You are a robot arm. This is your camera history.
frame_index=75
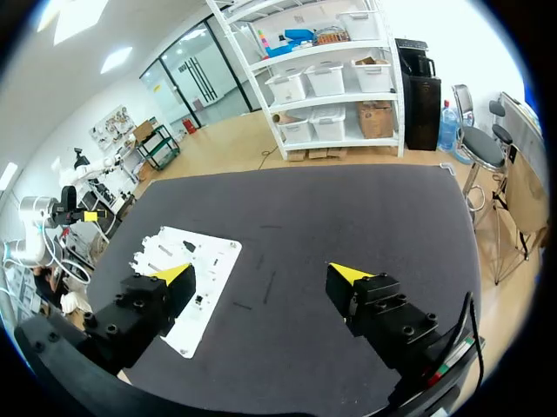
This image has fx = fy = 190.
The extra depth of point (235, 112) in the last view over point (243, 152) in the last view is 1.0m.
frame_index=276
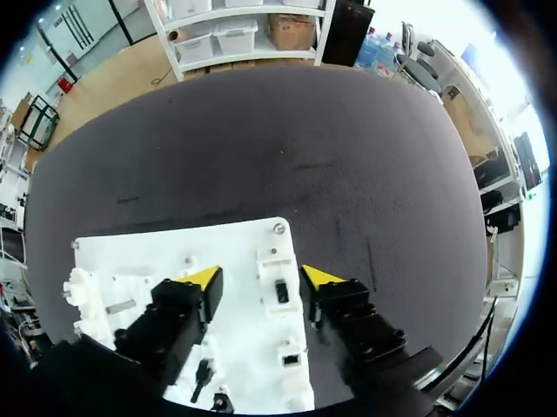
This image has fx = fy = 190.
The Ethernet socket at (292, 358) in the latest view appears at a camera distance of 0.1m.
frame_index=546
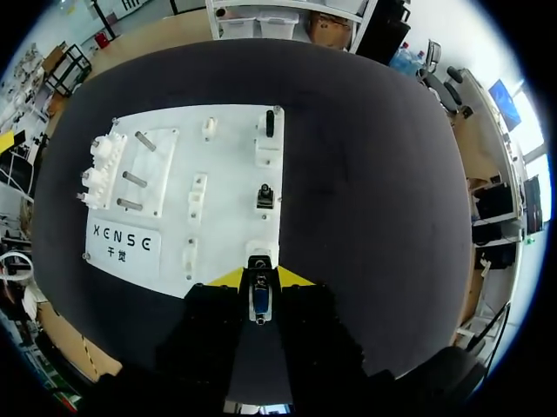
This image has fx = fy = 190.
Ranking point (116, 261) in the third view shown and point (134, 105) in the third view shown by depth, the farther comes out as point (134, 105) in the third view shown.
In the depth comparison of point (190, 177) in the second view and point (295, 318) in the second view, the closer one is point (295, 318) in the second view.
